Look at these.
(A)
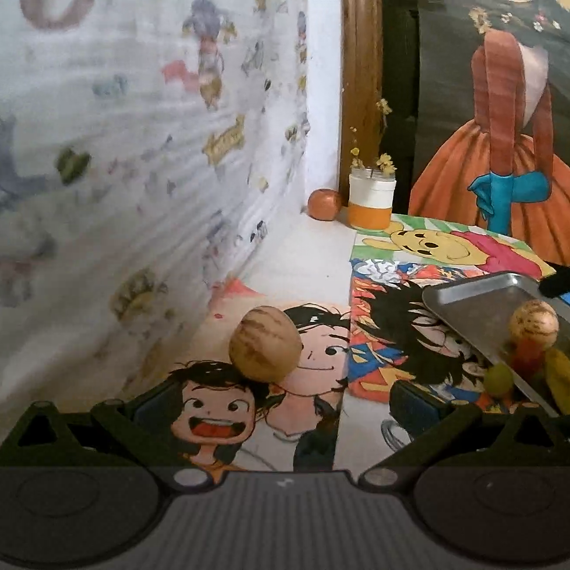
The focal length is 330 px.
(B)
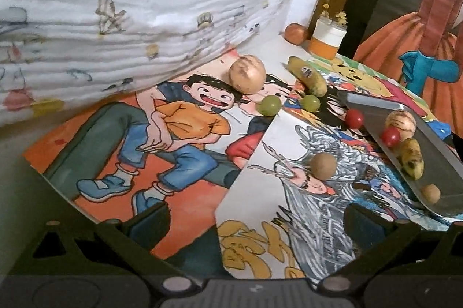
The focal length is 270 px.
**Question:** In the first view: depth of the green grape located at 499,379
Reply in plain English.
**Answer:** 8.0in or so.

